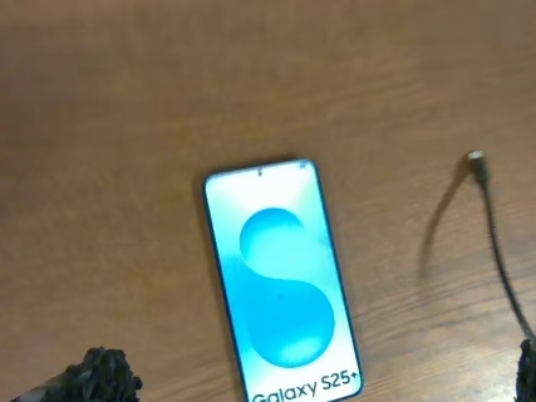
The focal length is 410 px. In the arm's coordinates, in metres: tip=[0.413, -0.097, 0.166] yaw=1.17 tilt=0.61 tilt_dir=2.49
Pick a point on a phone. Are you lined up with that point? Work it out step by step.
Phone: pixel (269, 221)
Where the gripper would land if lowered straight down: (278, 313)
Gap right in the image ~ -0.008 m
Gap up in the image ~ 0.059 m
Image right, in the arm's axes = (cos(yaw), sin(yaw)) = (cos(1.17), sin(1.17)) = (0.390, 0.921)
Image up, in the arm's axes = (-sin(yaw), cos(yaw)) = (-0.921, 0.390)
Move = gap right * image right + gap up * image up = -0.008 * (0.390, 0.921) + 0.059 * (-0.921, 0.390) = (-0.057, 0.016) m
Goal = tip + move = (0.413, -0.097) + (-0.057, 0.016) = (0.356, -0.081) m
Length of the move = sqrt((-0.057)**2 + 0.016**2) = 0.059 m
Lined up (within 0.02 m)? 0.059 >= 0.02, so no
